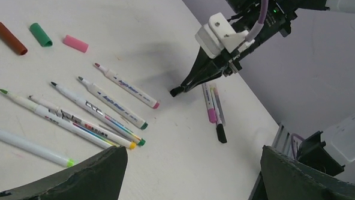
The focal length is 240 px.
Measured along the approach axis, the fingertips are short of the maroon seen at (12, 38) by 161 millimeters.
